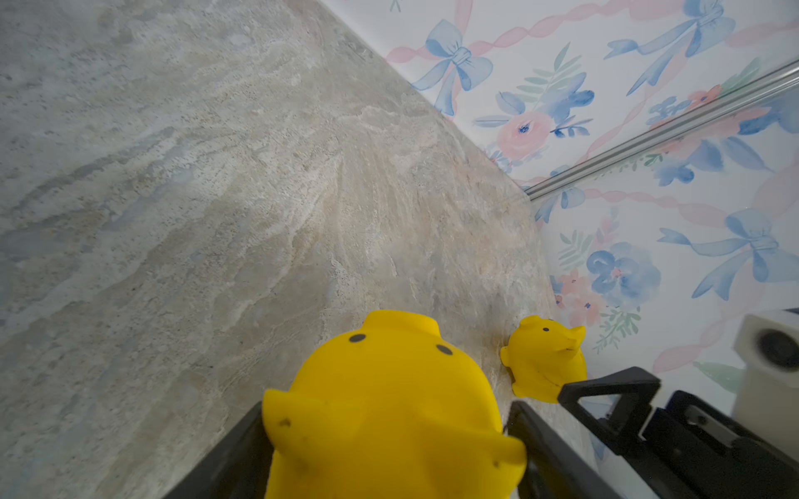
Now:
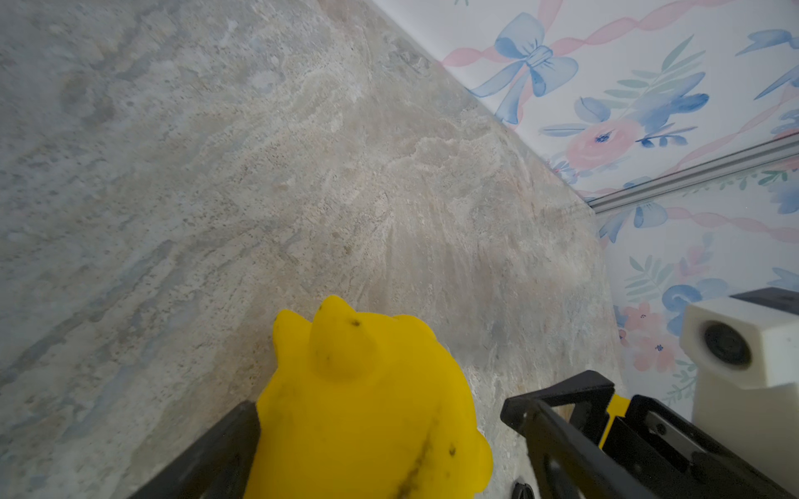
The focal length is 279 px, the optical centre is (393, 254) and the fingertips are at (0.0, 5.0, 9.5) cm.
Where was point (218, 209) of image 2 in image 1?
[206, 116]
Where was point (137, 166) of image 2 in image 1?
[148, 75]
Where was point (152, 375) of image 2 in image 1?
[160, 207]
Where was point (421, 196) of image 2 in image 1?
[367, 146]
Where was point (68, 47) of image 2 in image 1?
out of view
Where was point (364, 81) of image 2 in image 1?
[318, 56]
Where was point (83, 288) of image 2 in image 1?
[114, 141]
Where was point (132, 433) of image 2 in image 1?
[148, 239]
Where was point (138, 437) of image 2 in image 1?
[152, 243]
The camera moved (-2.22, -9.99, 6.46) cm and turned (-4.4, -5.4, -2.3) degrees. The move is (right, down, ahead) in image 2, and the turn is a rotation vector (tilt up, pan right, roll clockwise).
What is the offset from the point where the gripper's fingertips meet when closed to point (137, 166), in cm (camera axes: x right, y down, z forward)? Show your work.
Match in image 1: (148, 75)
Lens distortion: small, but non-square pixels can throw off triangulation
Depth by eye ≈ 13.9 cm
Right of the camera ≈ -12.8 cm
Down from the camera ≈ -4.1 cm
Offset = (right, down, depth) − fingertips = (-12.8, -4.1, 13.9) − (0.0, 5.0, 9.5) = (-12.8, -9.1, 4.4) cm
If I closed now, would that point be between the fingertips? no
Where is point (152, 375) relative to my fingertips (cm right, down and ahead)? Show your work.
Match in image 1: (160, 207)
Lens distortion: small
Corrected for the turn = (160, 207) rotated by (4.4, 5.4, 2.3) degrees = (200, 180)
Disparity in y = 180 − 375 = -195 px
Pixels from centre = 180 − 254 = -74 px
Depth = (focal length × move down − pixels from centre × move ahead) / disparity = (279 × (-9.99) − (-74) × 6.46) / (-195) = (-2787.21 − (-478.04)) / (-195) = -2309.17 / (-195) = 11.8 cm
Right of the camera ≈ -10.2 cm
Down from the camera ≈ 4.8 cm
Offset = (right, down, depth) − fingertips = (-10.2, 4.8, 11.8) − (0.0, 5.0, 9.5) = (-10.2, -0.2, 2.3) cm
If I closed now, would that point be between the fingertips? no
